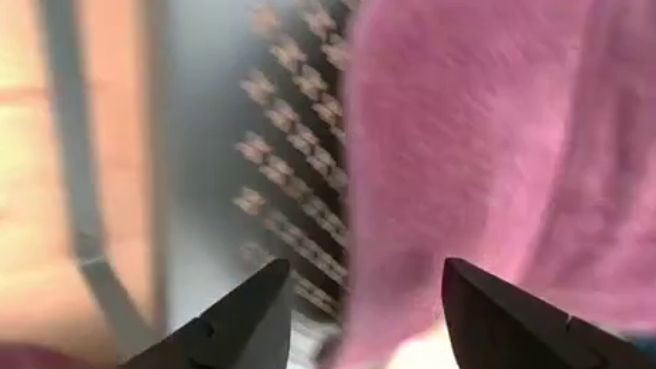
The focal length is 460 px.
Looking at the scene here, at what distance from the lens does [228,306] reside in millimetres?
78

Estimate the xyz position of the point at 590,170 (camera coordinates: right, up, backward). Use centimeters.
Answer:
(8.0, 0.4, -14.0)

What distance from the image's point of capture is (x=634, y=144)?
0.138 meters

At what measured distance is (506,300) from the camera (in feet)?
0.265

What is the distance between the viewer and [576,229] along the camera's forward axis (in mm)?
145

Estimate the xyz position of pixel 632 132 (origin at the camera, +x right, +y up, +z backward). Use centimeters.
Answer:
(9.1, 1.6, -13.8)

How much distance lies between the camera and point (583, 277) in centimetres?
15.2

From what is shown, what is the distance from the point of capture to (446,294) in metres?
0.104

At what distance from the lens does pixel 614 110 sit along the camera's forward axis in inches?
5.39

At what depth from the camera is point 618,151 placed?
139 mm

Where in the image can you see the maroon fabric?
(574,147)
